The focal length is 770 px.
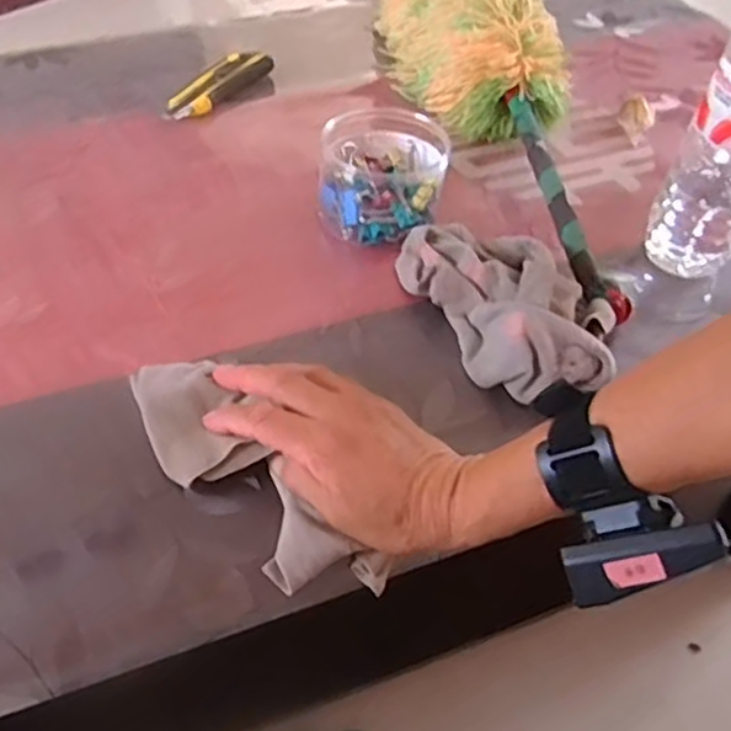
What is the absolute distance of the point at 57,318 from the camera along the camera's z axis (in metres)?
0.521

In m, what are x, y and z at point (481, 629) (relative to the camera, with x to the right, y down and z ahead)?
(0.119, 0.284, 0.831)

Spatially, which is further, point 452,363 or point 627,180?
point 627,180

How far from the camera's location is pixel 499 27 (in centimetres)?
73.9

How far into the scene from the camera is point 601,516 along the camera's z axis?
374 mm

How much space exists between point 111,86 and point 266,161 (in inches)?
8.96

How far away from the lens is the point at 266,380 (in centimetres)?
44.8

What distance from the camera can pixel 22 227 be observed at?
0.583 meters

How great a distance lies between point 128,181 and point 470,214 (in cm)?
29.6

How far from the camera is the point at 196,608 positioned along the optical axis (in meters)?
0.397

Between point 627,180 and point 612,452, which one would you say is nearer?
point 612,452

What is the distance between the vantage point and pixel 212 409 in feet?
1.515

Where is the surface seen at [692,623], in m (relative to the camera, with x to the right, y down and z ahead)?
(0.382, 0.309, 0.954)

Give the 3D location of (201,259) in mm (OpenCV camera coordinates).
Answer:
(-132, -83, 593)

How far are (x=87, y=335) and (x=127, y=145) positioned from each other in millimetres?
245

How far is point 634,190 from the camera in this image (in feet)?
2.359

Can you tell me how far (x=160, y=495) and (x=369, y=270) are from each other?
252mm

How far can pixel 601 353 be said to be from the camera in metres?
0.507

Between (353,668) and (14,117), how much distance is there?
2.201 ft

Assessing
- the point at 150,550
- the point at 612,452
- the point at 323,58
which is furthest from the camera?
the point at 323,58

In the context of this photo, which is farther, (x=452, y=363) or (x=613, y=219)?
(x=613, y=219)

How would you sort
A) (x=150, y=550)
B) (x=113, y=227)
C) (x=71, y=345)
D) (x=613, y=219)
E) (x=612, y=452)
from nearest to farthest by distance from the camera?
(x=612, y=452)
(x=150, y=550)
(x=71, y=345)
(x=113, y=227)
(x=613, y=219)

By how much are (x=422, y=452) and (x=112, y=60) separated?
24.63 inches
